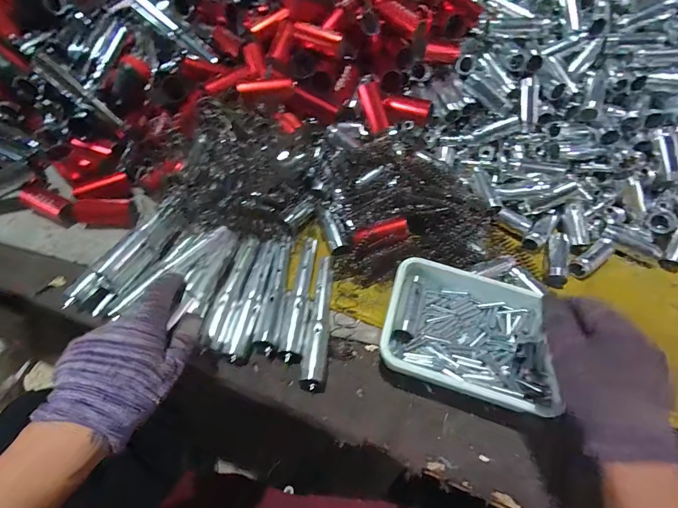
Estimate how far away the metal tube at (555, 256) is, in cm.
43.3
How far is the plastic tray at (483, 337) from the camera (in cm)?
35.7
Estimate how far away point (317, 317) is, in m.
0.356
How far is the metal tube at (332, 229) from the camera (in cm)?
42.5
